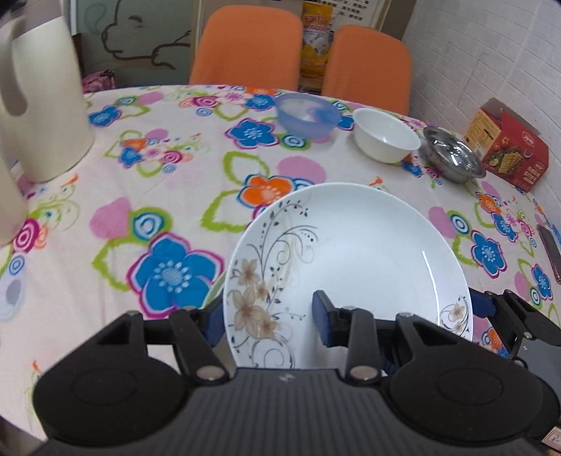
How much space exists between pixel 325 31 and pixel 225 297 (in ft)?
4.348

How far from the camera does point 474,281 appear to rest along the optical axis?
0.895 feet

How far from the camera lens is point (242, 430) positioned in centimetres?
4.1

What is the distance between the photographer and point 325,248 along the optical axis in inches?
7.19

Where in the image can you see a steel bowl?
(452, 158)

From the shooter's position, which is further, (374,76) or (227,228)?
(374,76)

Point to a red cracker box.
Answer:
(508, 151)

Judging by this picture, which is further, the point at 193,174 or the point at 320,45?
the point at 320,45

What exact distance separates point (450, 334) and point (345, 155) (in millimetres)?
331

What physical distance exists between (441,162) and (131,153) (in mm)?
476

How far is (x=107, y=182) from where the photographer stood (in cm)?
25.5

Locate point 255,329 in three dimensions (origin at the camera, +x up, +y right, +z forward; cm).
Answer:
(-5.4, -1.9, 14.0)

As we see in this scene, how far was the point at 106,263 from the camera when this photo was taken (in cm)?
19.9

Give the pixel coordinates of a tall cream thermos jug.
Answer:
(39, 105)

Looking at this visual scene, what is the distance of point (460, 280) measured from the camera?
164 millimetres

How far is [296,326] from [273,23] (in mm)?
920

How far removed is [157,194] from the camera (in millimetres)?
259

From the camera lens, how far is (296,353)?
0.147 meters

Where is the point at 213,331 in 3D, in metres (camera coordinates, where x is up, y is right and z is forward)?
(-0.045, -0.035, 0.112)

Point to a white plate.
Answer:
(351, 246)

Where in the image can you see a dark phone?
[551, 249]

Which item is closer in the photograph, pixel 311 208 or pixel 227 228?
pixel 311 208

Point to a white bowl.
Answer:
[386, 140]
